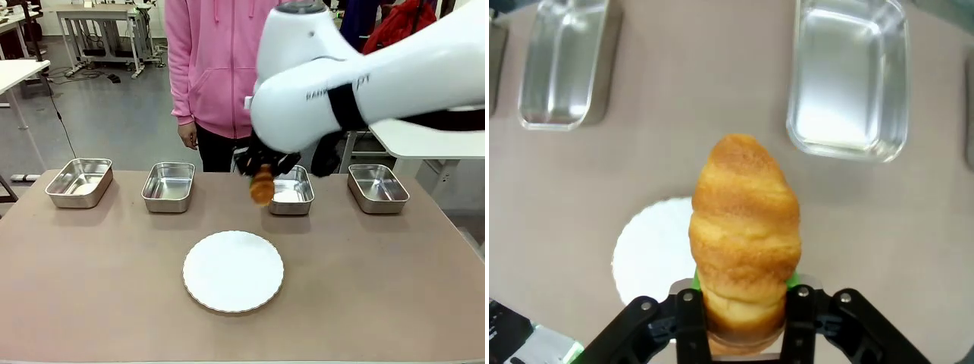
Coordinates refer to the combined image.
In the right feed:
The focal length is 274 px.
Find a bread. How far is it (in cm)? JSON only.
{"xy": [746, 228], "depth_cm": 10.3}
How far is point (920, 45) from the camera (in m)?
0.265
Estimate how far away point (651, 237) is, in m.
0.329
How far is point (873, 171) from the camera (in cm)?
30.3
